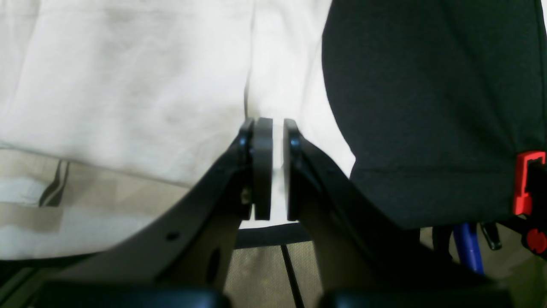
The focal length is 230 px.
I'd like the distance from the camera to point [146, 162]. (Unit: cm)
16.1cm.
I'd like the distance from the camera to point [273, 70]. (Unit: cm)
16.0cm.
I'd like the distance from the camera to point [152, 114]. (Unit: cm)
15.6cm.
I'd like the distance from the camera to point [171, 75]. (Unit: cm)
15.4cm.
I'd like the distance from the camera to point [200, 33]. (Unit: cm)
15.3cm.
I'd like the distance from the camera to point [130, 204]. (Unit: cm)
16.8cm.
